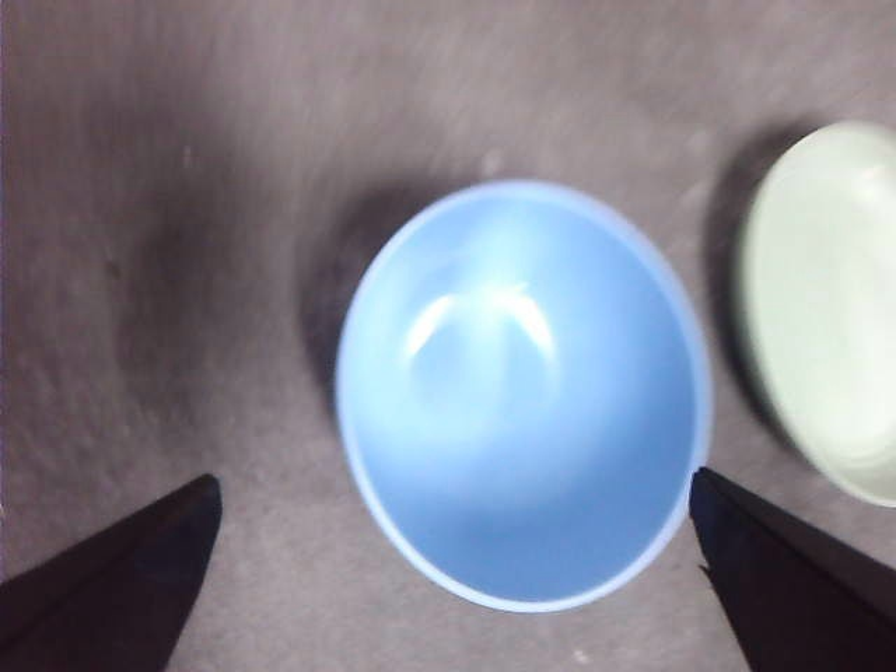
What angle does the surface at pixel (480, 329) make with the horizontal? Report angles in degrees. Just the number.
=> 7
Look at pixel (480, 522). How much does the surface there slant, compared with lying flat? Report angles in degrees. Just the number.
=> 53
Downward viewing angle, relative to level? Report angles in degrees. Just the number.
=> 66
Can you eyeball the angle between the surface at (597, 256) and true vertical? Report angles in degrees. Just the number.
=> 31
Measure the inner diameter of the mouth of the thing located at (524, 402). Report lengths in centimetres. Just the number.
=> 13.2
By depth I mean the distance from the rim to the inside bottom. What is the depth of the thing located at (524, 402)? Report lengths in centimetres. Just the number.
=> 5.1
